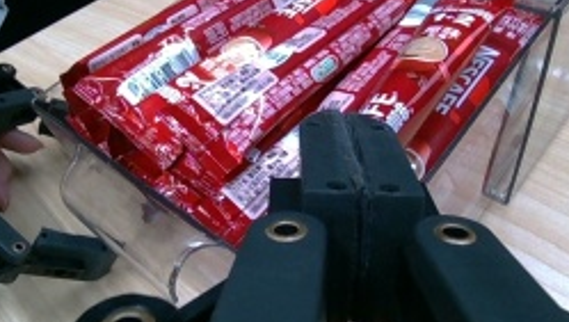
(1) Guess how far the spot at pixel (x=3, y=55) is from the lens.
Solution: Depth: 40.9 cm.
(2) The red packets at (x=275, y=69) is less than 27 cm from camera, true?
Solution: Yes.
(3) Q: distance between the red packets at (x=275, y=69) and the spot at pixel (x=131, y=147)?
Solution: My estimate is 5.5 cm.
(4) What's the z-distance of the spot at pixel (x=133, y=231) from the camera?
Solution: Looks like 17.3 cm.
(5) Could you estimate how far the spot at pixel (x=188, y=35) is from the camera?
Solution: Close to 19.0 cm.
